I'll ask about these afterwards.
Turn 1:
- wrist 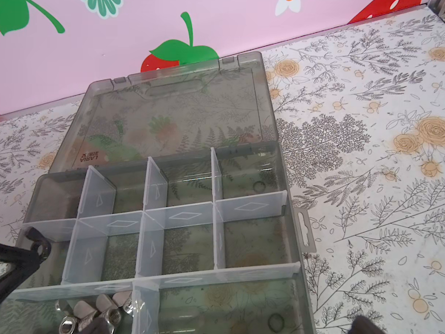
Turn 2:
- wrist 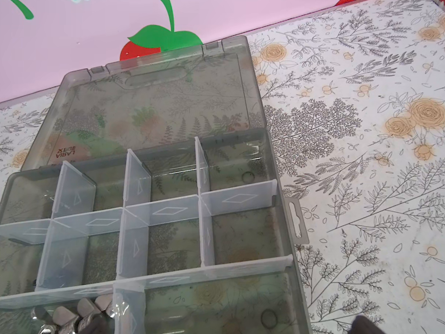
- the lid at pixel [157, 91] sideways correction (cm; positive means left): 11
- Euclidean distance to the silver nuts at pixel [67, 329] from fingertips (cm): 22
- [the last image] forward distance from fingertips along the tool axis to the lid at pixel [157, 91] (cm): 34
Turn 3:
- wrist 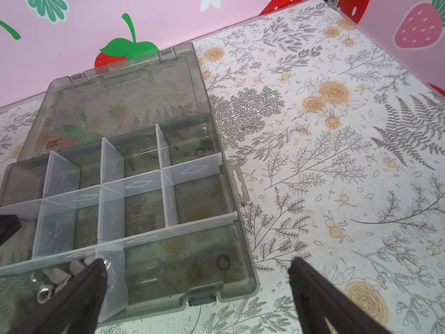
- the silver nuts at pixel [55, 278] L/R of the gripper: left
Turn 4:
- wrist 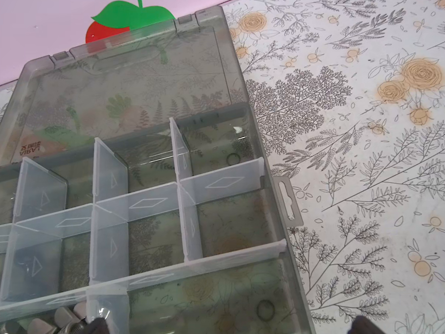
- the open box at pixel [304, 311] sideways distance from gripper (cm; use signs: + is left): -5
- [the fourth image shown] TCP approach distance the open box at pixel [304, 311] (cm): 5
